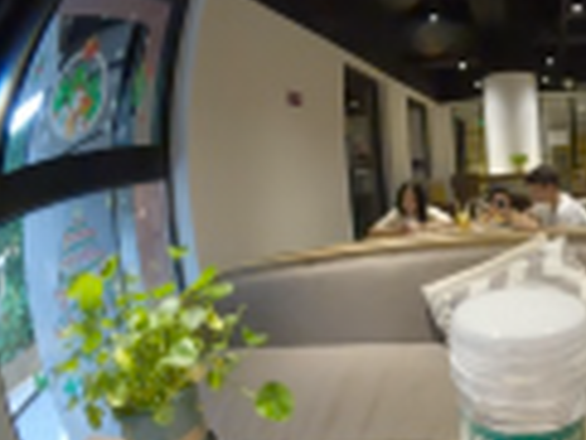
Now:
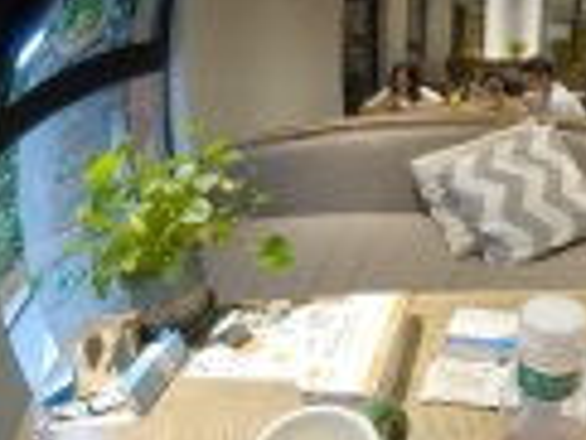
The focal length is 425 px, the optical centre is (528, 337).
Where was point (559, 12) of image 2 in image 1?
[555, 118]
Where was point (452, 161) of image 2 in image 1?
[465, 287]
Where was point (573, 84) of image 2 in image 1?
[578, 191]
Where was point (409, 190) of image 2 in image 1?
[423, 319]
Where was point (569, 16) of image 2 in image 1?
[565, 121]
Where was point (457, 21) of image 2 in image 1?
[458, 136]
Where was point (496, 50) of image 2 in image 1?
[499, 164]
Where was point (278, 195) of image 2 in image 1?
[289, 324]
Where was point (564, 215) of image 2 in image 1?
[585, 334]
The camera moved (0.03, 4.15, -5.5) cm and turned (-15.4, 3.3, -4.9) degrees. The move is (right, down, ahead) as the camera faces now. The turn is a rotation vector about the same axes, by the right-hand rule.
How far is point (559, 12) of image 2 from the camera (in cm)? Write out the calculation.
Same point in image 1: (555, 118)
Lens distortion: too large to triangulate
Depth ≈ 456.5 cm
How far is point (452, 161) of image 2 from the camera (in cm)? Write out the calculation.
Same point in image 1: (465, 287)
Lens distortion: too large to triangulate
Depth ≈ 118.0 cm
